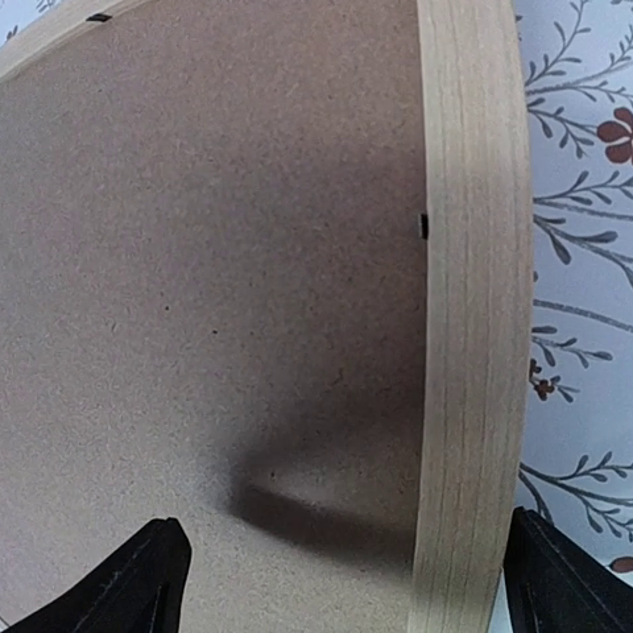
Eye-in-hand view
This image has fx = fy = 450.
In image space from the wrist cam, does the gripper go up or down toward the wood strip seen at x=475, y=115?
(a) down (b) up
Answer:
(b)
Is the wood strip seen at x=475, y=115 right of the gripper or left of it?
(a) left (b) right
Answer:
(b)
remaining TCP advance to the wood strip seen at x=475, y=115?
(a) 3.1 cm (b) 2.0 cm
Answer:
(a)
